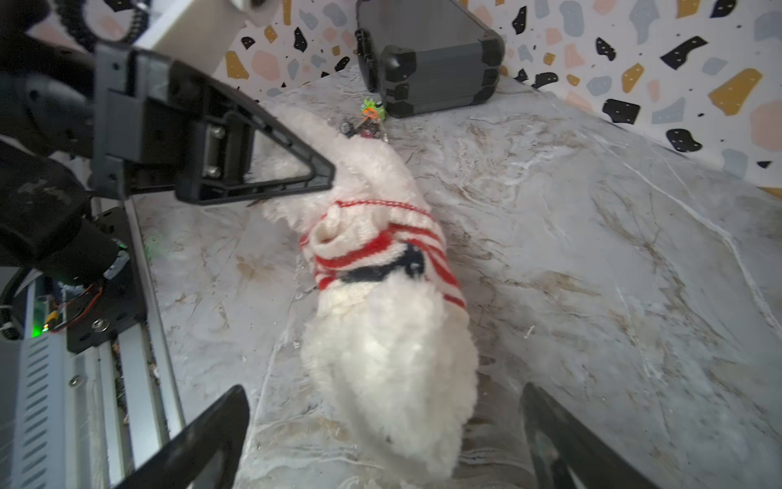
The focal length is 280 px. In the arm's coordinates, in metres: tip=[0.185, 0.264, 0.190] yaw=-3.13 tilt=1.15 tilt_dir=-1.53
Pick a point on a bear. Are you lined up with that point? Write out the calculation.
Bear: pixel (389, 364)
Where the gripper would land if lowered straight down: (384, 406)
Gap right in the picture ≈ 0.002 m
Gap up in the picture ≈ 0.012 m
Picture right, in the arm's axes = (cos(yaw), sin(yaw)) = (cos(-3.13), sin(-3.13)) = (-1.000, -0.012)
Picture up, in the arm's axes = (-sin(yaw), cos(yaw)) = (0.012, -1.000)
Move = gap right × picture right + gap up × picture up = 0.002 × (-1.000, -0.012) + 0.012 × (0.012, -1.000) = (-0.002, -0.012) m
Goal = tip + move = (0.185, 0.264) + (-0.002, -0.012) = (0.183, 0.252) m
Distance to move = √((-0.002)² + (-0.012)²) = 0.012 m
Lined up (within 0.02 m)? 0.012 < 0.02, so yes
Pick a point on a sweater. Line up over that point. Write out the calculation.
Sweater: pixel (381, 250)
Where the gripper would land if lowered straight down: (384, 406)
Gap right in the picture ≈ 0.000 m
Gap up in the picture ≈ 0.062 m
Picture right, in the arm's axes = (cos(yaw), sin(yaw)) = (cos(-3.13), sin(-3.13)) = (-1.000, -0.012)
Picture up, in the arm's axes = (-sin(yaw), cos(yaw)) = (0.012, -1.000)
Move = gap right × picture right + gap up × picture up = 0.000 × (-1.000, -0.012) + 0.062 × (0.012, -1.000) = (0.001, -0.062) m
Goal = tip + move = (0.185, 0.264) + (0.001, -0.062) = (0.186, 0.202) m
Distance to move = √(0.001² + (-0.062)²) = 0.062 m
Lined up already (within 0.02 m)? 0.062 ≥ 0.02, so no
